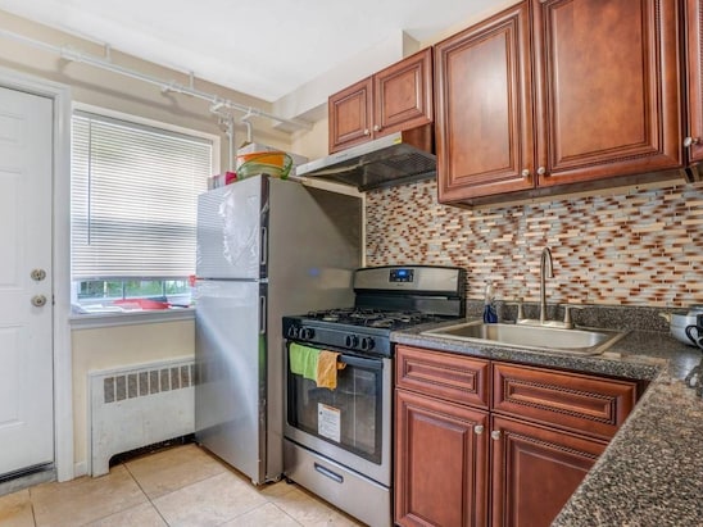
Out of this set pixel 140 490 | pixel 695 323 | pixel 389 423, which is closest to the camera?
pixel 695 323

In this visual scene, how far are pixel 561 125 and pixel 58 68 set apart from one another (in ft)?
8.62

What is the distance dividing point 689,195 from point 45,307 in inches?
124

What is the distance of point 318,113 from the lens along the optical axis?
3.05 meters

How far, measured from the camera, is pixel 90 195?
8.28 feet

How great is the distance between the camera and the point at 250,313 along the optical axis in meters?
2.20

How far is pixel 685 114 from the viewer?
1.27m

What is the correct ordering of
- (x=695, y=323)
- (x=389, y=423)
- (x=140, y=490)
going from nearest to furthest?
(x=695, y=323)
(x=389, y=423)
(x=140, y=490)

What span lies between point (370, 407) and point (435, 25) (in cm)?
206

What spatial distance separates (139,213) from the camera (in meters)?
2.70

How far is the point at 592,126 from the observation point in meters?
1.47

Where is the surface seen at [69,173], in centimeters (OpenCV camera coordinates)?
(-159, -51, 238)

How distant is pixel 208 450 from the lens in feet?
8.59

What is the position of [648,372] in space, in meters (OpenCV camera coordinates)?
(0.82, 0.30, 1.08)

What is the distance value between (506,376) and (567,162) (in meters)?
0.85

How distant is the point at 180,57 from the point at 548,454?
9.54ft

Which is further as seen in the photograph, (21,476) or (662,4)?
(21,476)

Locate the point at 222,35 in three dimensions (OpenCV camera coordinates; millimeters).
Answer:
(-745, -1327, 2399)

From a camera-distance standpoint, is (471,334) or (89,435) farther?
(89,435)

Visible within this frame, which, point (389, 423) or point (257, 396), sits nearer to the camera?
point (389, 423)

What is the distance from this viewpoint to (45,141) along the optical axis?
232 centimetres

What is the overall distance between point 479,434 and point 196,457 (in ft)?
6.15

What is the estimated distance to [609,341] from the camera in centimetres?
140
